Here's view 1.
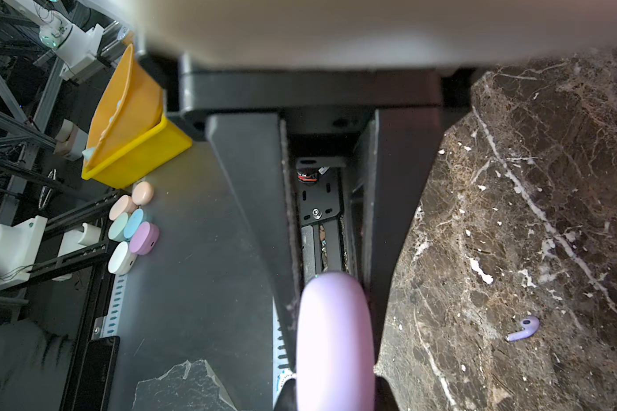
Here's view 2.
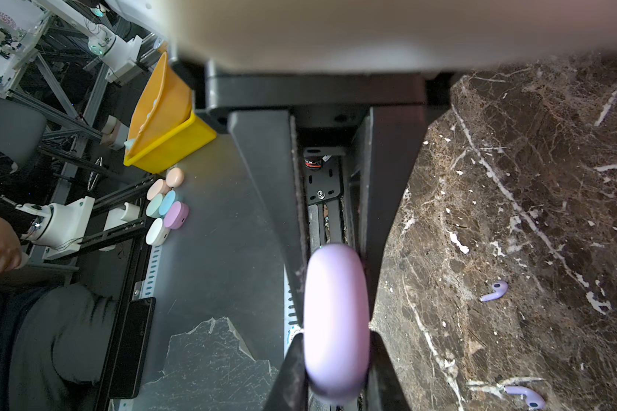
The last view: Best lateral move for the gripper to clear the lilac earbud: left.
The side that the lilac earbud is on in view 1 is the right.
